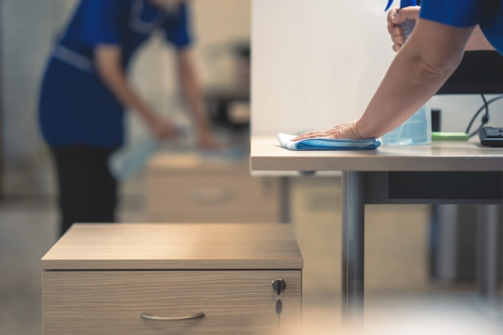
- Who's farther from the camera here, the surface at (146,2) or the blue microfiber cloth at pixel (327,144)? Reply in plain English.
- I'd go with the surface at (146,2).
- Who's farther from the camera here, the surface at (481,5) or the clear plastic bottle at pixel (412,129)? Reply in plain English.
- I'd go with the clear plastic bottle at pixel (412,129).
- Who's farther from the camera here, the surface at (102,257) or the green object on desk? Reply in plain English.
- I'd go with the green object on desk.
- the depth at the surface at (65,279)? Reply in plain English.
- Somewhere near 1.75 m.
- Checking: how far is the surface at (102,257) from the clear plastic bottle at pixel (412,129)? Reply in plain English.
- roughly 0.71 m
